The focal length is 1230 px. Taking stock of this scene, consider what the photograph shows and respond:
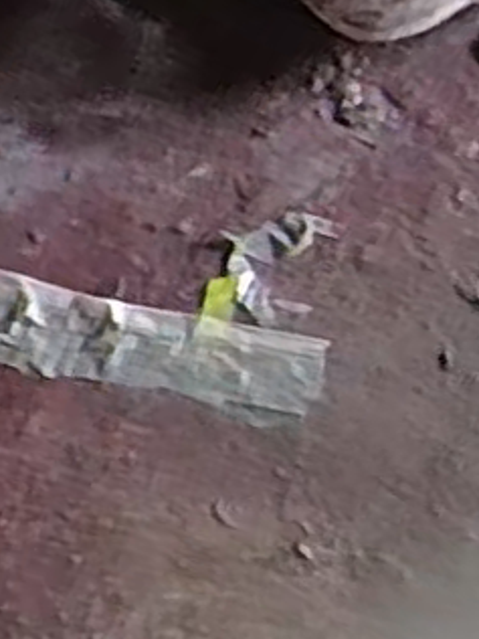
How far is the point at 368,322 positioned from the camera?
0.768 meters

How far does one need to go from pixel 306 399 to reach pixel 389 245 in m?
0.119

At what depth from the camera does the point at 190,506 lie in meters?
0.733

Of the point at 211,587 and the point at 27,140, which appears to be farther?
the point at 27,140

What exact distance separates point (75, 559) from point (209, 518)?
8.2 centimetres

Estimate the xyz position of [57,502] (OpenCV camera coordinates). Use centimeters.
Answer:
(-10.8, 11.0, 74.1)

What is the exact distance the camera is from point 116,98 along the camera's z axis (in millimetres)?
828

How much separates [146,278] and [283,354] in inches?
4.00

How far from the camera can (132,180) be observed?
812 mm

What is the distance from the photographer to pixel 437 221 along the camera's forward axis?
2.588ft

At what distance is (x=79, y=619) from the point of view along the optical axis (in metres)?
0.718

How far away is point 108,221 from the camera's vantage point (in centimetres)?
80.3

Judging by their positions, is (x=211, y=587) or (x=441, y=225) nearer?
(x=211, y=587)

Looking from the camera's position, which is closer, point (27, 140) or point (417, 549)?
point (417, 549)

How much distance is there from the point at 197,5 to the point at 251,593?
394 millimetres

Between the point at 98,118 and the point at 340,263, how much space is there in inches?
7.31

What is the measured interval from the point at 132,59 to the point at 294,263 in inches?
6.98

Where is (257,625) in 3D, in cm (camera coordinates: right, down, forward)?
(1.0, 17.6, 69.8)

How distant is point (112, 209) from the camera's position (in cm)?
80.5

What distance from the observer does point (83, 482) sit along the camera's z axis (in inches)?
29.34

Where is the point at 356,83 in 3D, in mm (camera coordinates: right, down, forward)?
(78, -155, 828)
